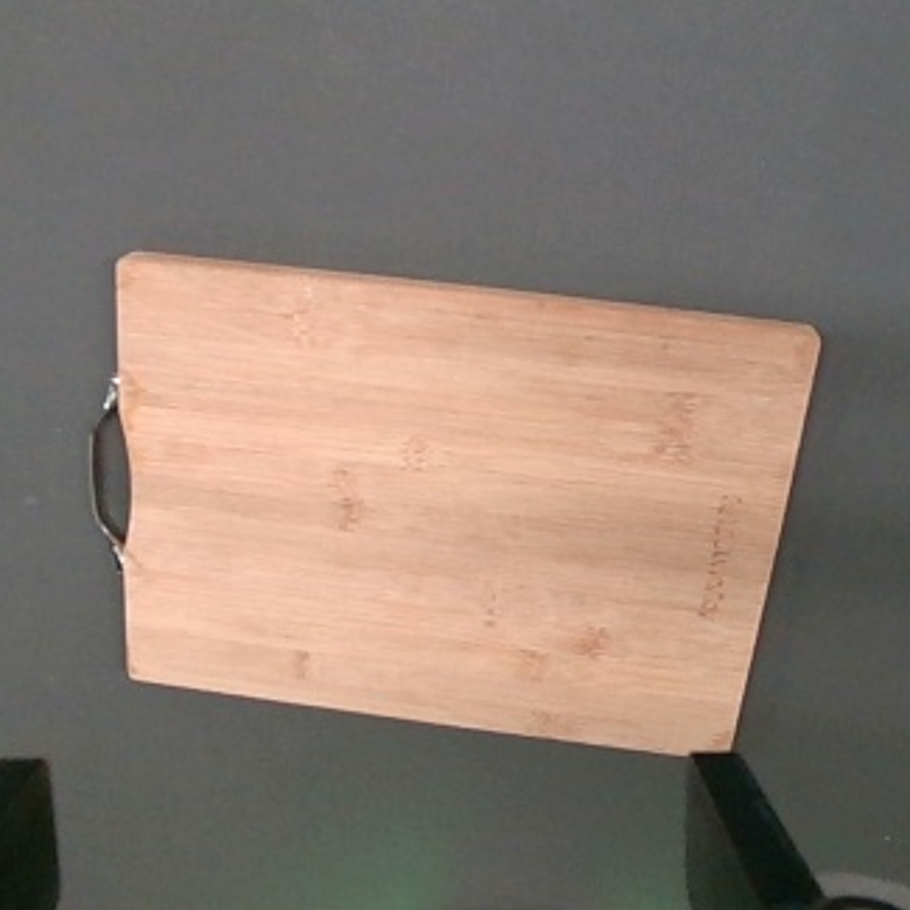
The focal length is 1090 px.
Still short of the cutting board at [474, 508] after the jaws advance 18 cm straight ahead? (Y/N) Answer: Y
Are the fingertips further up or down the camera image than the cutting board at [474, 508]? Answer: down
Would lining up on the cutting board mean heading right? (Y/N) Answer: Y
